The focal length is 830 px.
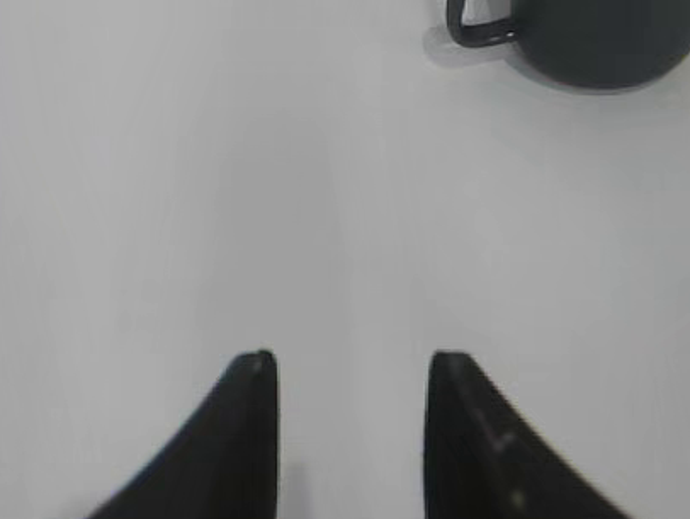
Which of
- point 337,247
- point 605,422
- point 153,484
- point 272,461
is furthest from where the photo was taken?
point 337,247

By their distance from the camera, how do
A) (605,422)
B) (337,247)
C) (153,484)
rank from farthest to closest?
(337,247) > (605,422) > (153,484)

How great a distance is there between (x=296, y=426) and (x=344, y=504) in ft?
0.11

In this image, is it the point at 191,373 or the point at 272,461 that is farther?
the point at 191,373

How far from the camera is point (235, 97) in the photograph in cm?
42.1

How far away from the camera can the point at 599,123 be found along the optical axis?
385 mm

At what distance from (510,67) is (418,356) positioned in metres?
0.17

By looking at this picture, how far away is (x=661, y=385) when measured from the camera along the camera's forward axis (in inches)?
12.03

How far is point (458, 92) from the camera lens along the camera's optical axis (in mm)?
407

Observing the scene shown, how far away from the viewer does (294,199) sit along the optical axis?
14.79 inches

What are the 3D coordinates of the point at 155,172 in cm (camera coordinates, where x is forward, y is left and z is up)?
(39.5, 9.0, 4.1)

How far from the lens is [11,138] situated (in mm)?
420

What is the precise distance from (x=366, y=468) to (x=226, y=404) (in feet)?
0.68

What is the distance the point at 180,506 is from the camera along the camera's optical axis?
0.266 feet

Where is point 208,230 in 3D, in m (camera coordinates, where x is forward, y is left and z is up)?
(0.370, 0.061, 0.013)

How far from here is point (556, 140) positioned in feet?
1.25

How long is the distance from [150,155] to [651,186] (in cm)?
23.0

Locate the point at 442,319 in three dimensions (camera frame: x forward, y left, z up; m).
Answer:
(0.331, -0.038, -0.023)

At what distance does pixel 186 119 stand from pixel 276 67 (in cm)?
5.6

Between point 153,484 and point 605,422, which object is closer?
point 153,484

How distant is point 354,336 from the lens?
33.1 centimetres

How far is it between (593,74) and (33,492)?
0.970 feet

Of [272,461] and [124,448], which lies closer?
[272,461]
